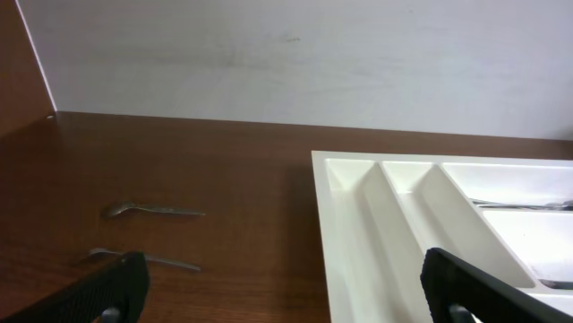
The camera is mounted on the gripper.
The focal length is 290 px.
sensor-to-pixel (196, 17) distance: 0.540 m
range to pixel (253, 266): 0.299 m
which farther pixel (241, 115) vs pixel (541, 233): pixel (241, 115)
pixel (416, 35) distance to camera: 0.532 m
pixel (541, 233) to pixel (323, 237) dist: 0.292 m
